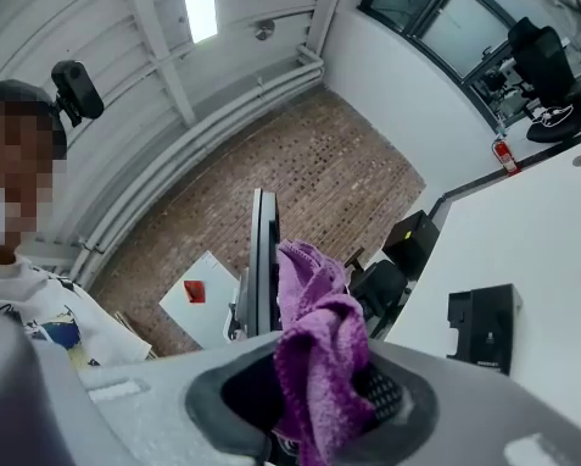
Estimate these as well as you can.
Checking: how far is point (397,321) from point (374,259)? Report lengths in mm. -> 1616 millimeters or so.
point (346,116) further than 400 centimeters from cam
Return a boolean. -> false
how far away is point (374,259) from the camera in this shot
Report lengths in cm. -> The camera is 189.9 centimeters from point (374,259).
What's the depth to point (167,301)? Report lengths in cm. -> 107.8 centimeters or so.
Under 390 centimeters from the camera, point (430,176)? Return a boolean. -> true
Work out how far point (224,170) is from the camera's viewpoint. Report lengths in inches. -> It's about 76.0 inches away.
